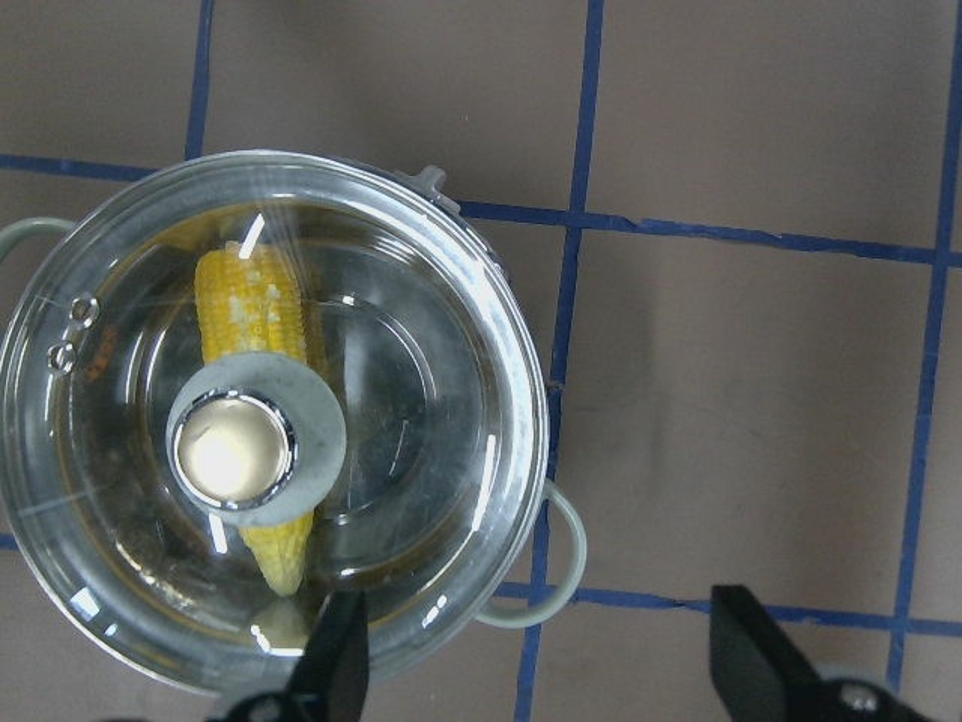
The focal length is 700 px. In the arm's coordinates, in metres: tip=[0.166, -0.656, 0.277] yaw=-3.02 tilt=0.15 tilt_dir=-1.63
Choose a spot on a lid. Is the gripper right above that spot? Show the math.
Lid: at (275, 399)
Going straight down, the gripper lands at: (505, 505)
Gap right in the picture ≈ -0.088 m
Gap up in the picture ≈ 0.050 m
Picture right, in the arm's axes = (cos(yaw), sin(yaw)) = (cos(-3.02), sin(-3.02)) = (-0.993, -0.121)
Picture up, in the arm's axes = (-sin(yaw), cos(yaw)) = (0.121, -0.993)
Move = gap right · picture right + gap up · picture up = -0.088 · (-0.993, -0.121) + 0.050 · (0.121, -0.993) = (0.093, -0.039) m
New position = tip + move = (0.166, -0.656) + (0.093, -0.039) = (0.259, -0.695) m
Length of the move = √(0.093² + (-0.039)²) = 0.101 m
Lined up (within 0.02 m)? 0.101 ≥ 0.02, so no
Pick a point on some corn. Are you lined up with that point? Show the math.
Corn: at (248, 297)
Going straight down, the gripper lands at: (505, 505)
Gap right in the picture ≈ -0.123 m
Gap up in the picture ≈ 0.100 m
Picture right, in the arm's axes = (cos(yaw), sin(yaw)) = (cos(-3.02), sin(-3.02)) = (-0.993, -0.121)
Picture up, in the arm's axes = (-sin(yaw), cos(yaw)) = (0.121, -0.993)
Move = gap right · picture right + gap up · picture up = -0.123 · (-0.993, -0.121) + 0.100 · (0.121, -0.993) = (0.134, -0.084) m
New position = tip + move = (0.166, -0.656) + (0.134, -0.084) = (0.300, -0.740) m
Length of the move = √(0.134² + (-0.084)²) = 0.158 m
Lined up (within 0.02 m)? 0.158 ≥ 0.02, so no
